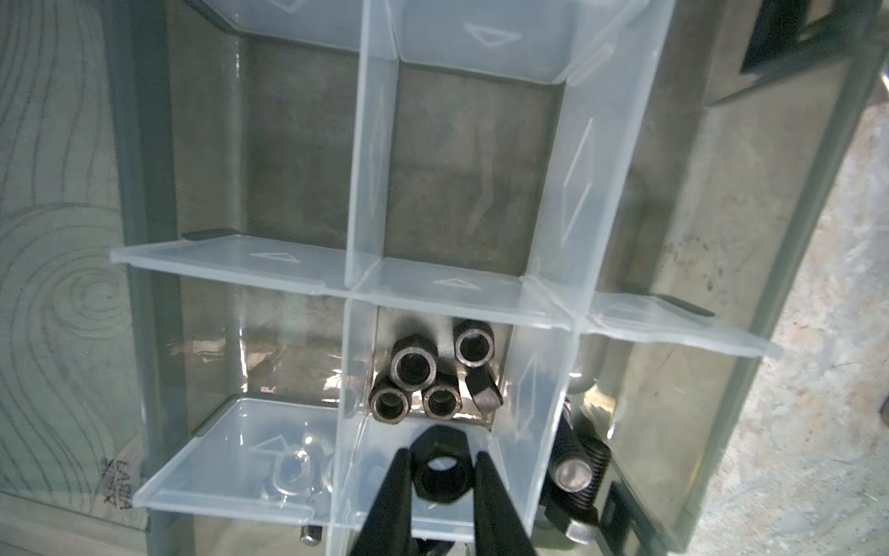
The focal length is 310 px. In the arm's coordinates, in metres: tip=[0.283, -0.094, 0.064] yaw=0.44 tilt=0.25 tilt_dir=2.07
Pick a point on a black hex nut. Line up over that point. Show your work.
Black hex nut: pixel (440, 481)
Where the gripper would land: (436, 465)
Gap right in the picture: about 0.001 m
Gap up in the picture: about -0.004 m
Picture right, in the arm's axes = (cos(yaw), sin(yaw)) = (cos(0.44), sin(0.44)) = (0.905, 0.426)
Picture up, in the arm's axes = (-sin(yaw), cos(yaw)) = (-0.426, 0.905)
Move = gap right * picture right + gap up * picture up = 0.001 * (0.905, 0.426) + (-0.004) * (-0.426, 0.905) = (0.003, -0.003) m
Goal = tip + move = (0.283, -0.094) + (0.003, -0.003) = (0.286, -0.097) m
Length of the move = sqrt(0.003^2 + (-0.003)^2) = 0.004 m
Already lined up (within 0.02 m)? 0.004 < 0.02, so yes
